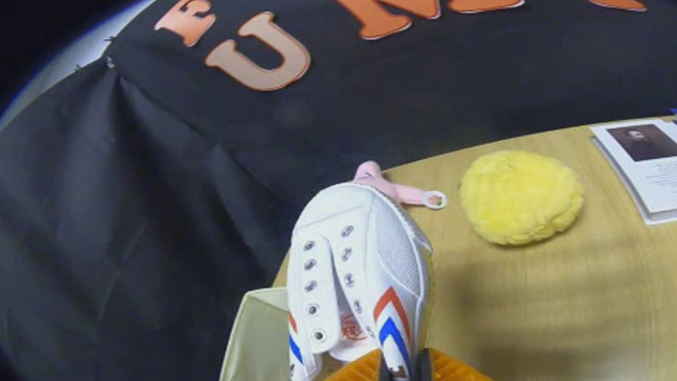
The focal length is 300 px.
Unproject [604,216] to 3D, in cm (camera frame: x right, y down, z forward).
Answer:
(34.5, 2.1, 28.9)

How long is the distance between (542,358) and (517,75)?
0.584 m

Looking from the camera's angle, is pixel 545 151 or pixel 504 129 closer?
pixel 545 151

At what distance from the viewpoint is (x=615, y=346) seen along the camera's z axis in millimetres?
167

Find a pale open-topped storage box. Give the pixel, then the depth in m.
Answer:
(255, 355), 0.366 m

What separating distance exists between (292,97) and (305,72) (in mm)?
91

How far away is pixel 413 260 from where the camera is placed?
0.442 feet

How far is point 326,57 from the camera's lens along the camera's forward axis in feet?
2.101

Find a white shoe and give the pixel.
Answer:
(357, 273)

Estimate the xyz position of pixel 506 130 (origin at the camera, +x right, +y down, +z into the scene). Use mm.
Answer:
(371, -176, 613)

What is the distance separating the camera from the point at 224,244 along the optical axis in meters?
0.985

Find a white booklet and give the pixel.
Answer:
(669, 171)

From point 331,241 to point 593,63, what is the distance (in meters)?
0.638

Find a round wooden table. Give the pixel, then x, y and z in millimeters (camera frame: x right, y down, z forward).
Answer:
(639,308), at (310, 126, 175)

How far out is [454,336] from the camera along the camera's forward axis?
307 millimetres

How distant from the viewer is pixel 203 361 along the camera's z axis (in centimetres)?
78.4

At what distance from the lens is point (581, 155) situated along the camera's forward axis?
0.380 metres

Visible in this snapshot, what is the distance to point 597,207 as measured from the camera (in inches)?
12.03

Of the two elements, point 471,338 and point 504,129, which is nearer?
point 471,338

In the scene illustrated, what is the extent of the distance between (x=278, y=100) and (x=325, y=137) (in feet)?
0.576

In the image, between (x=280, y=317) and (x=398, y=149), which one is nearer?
(x=280, y=317)
